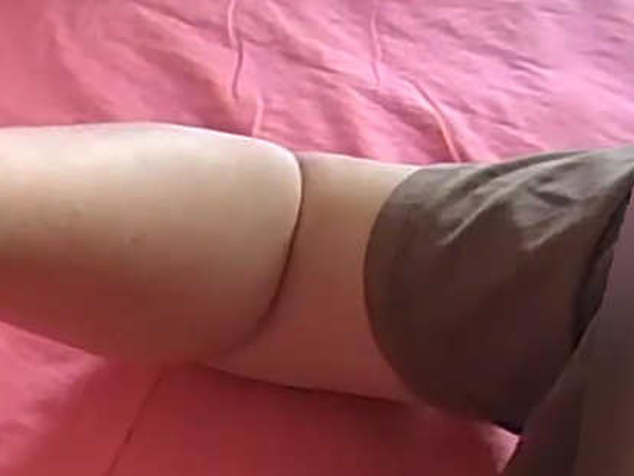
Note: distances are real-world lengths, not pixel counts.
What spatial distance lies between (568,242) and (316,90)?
0.786 feet

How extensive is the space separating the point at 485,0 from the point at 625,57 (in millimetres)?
85

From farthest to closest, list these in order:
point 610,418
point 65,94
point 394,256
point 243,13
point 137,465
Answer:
point 243,13, point 65,94, point 137,465, point 394,256, point 610,418

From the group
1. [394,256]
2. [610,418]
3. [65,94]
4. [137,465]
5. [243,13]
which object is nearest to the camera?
[610,418]

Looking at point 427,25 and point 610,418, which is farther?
point 427,25

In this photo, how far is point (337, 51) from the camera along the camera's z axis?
0.544 metres

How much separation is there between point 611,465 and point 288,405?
0.145m

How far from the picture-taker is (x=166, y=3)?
1.829ft

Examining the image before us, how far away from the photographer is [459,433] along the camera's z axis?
390mm

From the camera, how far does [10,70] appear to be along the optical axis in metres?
0.512

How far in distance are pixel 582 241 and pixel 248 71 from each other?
262 millimetres

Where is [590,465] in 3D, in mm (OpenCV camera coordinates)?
(76, 64, 289)

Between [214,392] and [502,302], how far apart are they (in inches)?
4.99

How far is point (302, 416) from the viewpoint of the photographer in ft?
1.294

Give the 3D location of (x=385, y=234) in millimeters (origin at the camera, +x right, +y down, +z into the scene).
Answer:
(23, -1, 340)

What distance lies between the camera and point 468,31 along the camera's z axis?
576 mm

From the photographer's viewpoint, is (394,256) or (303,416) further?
(303,416)

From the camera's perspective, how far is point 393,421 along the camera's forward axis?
395mm

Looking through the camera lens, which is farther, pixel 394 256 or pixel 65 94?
pixel 65 94

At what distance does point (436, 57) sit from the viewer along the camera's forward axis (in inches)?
21.88

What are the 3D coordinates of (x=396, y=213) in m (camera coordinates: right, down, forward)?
(0.027, -0.008, 0.342)

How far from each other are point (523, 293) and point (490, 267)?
13 mm

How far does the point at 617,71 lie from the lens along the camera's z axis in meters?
0.567
